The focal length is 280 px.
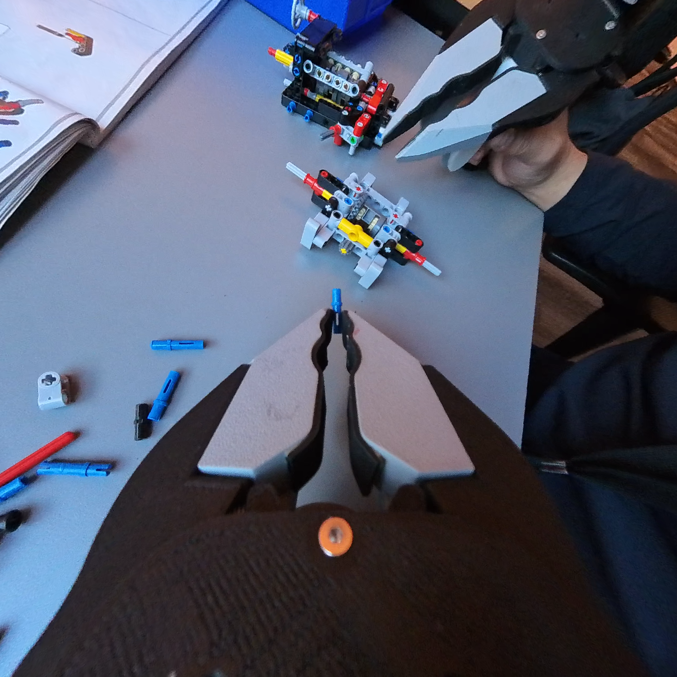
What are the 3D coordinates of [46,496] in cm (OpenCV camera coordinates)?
(-11.8, 6.4, 11.5)

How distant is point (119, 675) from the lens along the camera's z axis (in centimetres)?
3.7

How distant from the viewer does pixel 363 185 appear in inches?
8.47

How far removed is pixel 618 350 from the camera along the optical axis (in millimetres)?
249

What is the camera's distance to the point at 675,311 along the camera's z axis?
352 mm

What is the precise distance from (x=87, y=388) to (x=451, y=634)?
163mm

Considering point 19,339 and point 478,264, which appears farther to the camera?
point 478,264

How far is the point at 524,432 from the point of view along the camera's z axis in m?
0.238

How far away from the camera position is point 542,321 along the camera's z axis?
129.9 cm

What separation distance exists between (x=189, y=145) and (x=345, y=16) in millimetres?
213

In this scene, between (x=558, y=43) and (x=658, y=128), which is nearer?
(x=558, y=43)

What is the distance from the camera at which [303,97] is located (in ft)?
0.826

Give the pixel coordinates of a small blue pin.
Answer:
[336, 304]

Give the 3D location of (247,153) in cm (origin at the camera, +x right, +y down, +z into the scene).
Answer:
(-7.0, -14.2, 21.7)

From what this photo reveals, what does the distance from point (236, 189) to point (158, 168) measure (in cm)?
5.0

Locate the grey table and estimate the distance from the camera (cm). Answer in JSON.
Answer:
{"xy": [183, 238], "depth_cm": 17.5}

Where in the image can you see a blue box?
(329,11)

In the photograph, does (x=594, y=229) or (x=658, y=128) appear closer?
(x=594, y=229)

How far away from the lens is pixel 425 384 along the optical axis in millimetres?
88

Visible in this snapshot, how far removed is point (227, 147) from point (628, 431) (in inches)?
13.72
